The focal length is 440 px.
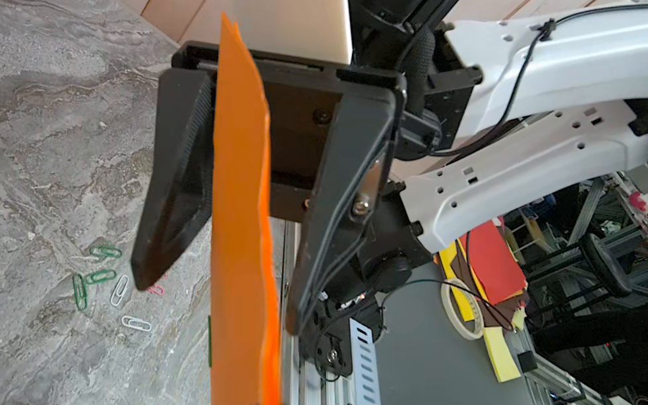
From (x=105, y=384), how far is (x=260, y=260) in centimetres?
27.8

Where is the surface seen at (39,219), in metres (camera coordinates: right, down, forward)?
(-0.226, 0.013, 0.326)

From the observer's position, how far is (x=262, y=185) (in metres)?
0.104

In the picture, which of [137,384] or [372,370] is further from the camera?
[372,370]

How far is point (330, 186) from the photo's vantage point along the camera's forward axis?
0.150m

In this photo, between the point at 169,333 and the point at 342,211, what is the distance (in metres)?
0.269

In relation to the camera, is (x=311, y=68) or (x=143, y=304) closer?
(x=311, y=68)

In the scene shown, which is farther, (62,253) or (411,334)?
(411,334)

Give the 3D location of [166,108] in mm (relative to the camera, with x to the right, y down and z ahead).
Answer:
(-60, -33, 158)

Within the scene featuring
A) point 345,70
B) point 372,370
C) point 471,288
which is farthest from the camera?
point 471,288

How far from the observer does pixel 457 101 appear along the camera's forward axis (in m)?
0.288

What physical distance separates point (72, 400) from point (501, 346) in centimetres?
66.3

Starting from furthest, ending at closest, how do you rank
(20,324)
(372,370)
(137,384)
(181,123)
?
(372,370)
(137,384)
(20,324)
(181,123)

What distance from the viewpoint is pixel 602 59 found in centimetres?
31.7

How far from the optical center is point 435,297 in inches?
28.18

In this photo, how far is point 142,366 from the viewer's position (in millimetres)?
334

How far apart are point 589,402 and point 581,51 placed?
780 mm

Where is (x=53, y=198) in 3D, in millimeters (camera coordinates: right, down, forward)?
(-226, -3, 342)

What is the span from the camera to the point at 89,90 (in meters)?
0.422

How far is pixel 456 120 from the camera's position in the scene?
295mm

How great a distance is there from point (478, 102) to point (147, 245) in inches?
9.08

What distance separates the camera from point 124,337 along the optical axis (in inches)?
13.15

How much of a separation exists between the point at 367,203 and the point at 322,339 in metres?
0.337
